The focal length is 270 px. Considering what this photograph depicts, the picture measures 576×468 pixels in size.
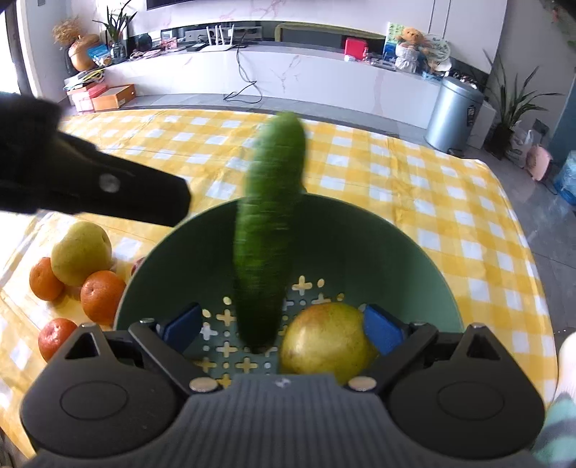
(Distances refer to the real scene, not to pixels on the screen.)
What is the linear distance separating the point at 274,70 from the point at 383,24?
30.28 inches

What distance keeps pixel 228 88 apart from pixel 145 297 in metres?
1.715

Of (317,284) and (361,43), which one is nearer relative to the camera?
(317,284)

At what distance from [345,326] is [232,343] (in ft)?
0.318

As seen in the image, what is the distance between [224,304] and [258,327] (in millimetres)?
56

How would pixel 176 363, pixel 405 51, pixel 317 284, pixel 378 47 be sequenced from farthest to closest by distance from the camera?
1. pixel 378 47
2. pixel 405 51
3. pixel 317 284
4. pixel 176 363

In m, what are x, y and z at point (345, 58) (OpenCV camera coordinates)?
(0.356, -1.063, 1.272)

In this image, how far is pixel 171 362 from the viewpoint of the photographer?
0.210ft

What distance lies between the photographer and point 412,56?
1186 millimetres

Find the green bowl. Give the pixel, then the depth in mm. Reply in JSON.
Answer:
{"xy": [414, 252], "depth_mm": 165}

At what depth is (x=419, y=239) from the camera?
0.277 m

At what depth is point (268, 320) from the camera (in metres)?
0.170

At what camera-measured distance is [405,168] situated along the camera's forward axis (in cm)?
36.6

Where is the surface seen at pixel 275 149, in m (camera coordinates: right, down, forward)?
(-0.004, -0.048, 0.134)

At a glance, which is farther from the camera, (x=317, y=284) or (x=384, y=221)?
(x=317, y=284)

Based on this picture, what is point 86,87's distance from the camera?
55.91 inches

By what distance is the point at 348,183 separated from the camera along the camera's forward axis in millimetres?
332

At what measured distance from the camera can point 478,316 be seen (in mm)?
214
